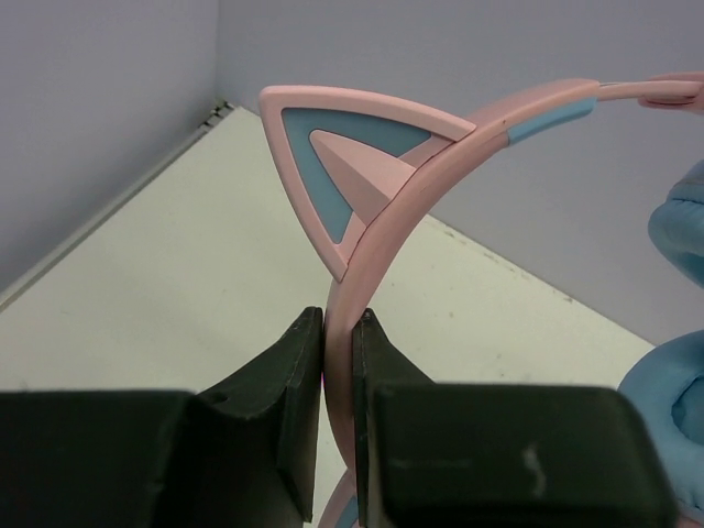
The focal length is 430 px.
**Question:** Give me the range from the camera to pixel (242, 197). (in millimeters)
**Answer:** Around 632 mm

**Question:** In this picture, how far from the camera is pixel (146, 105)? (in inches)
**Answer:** Around 22.7 in

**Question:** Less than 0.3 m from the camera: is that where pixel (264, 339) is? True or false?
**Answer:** False

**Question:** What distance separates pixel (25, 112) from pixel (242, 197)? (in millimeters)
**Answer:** Around 272 mm

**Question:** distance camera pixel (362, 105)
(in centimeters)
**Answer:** Around 10.6 cm

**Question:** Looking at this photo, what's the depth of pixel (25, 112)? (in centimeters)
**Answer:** Around 41.3 cm

